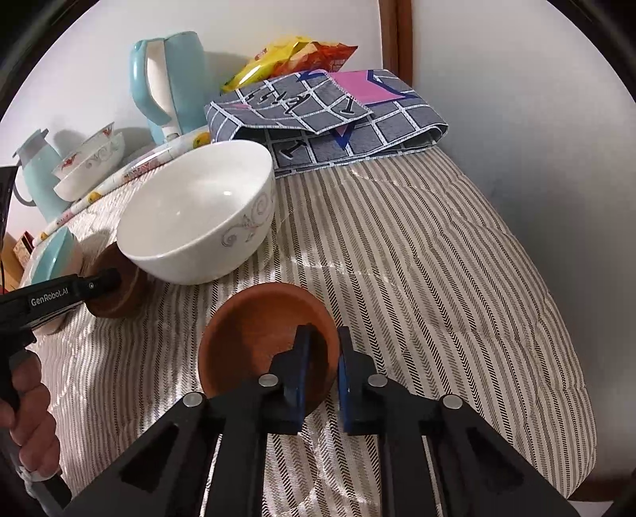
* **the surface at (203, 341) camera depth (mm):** 110
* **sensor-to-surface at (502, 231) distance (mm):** 173
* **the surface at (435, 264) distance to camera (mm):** 158
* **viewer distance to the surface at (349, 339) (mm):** 105
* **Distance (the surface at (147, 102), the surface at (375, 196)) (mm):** 330
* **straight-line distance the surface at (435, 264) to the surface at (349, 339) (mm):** 92
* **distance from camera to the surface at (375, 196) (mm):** 202
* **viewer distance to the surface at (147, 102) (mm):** 209
